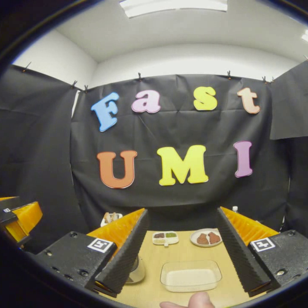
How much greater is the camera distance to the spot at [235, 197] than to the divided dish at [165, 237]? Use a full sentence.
Along the depth axis, the spot at [235, 197] lies beyond the divided dish at [165, 237] by 16.5 cm.

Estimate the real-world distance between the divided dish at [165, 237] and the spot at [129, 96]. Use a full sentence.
The actual distance between the divided dish at [165, 237] and the spot at [129, 96] is close to 123.6 cm.

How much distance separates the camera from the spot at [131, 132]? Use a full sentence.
The spot at [131, 132] sits 103.7 cm from the camera.

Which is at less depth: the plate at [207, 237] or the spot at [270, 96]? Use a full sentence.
In this photo, of the plate at [207, 237] and the spot at [270, 96], the one closer to the camera is the plate at [207, 237].

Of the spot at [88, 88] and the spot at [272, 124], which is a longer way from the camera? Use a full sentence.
Between the spot at [272, 124] and the spot at [88, 88], the one that lies farther from the camera is the spot at [88, 88].

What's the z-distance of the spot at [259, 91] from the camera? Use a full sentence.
From the lens, the spot at [259, 91] is about 95.1 cm away.

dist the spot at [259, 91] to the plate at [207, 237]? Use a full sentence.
The Euclidean distance from the spot at [259, 91] to the plate at [207, 237] measures 153.5 cm.

